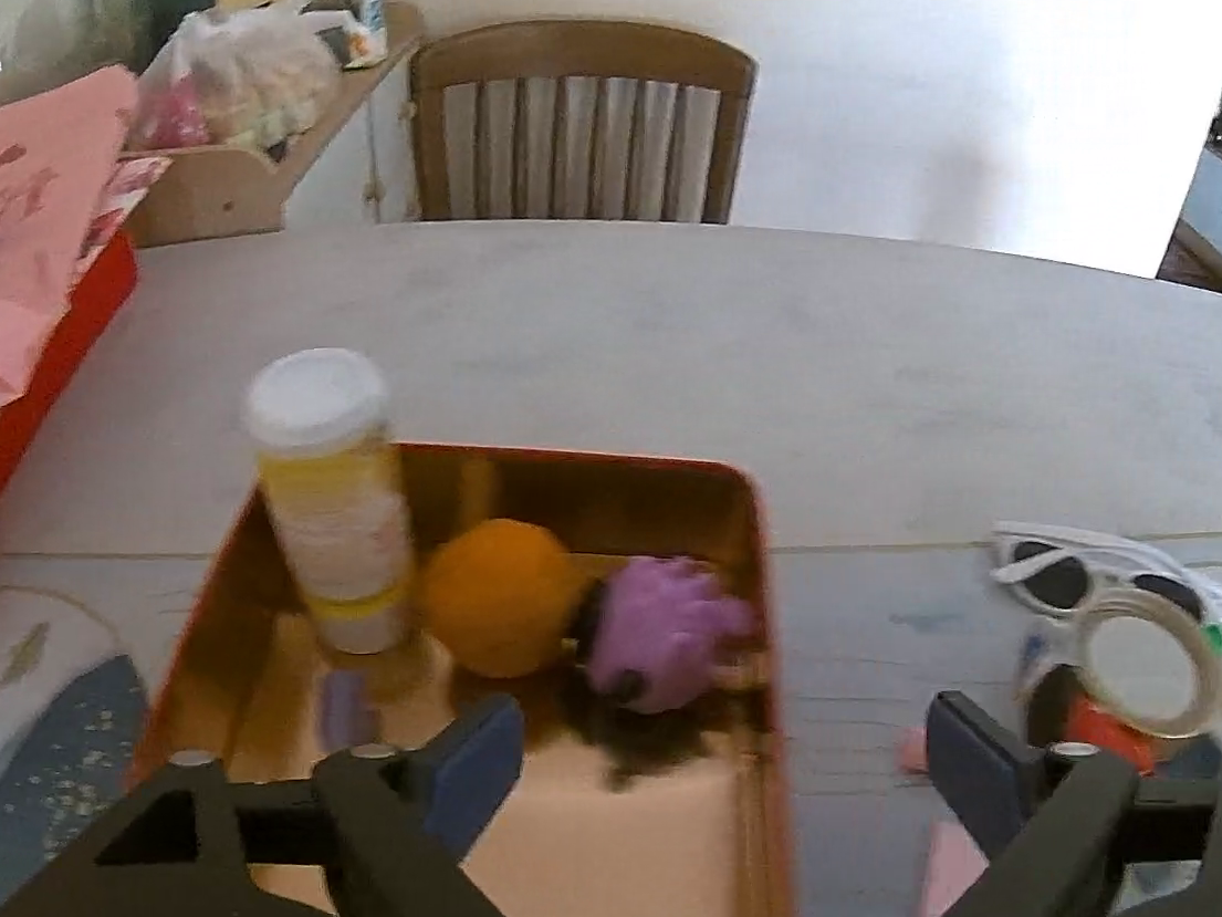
> Which is the closer of the two, the white-capped yellow bottle or the wooden chair? Tell me briefly.
The white-capped yellow bottle, I think.
> Which is closer: the purple spiky toy, the tape roll? Answer in a sentence.
The purple spiky toy is in front.
> Measured side to side, is the purple spiky toy larger than 93 millimetres?
No
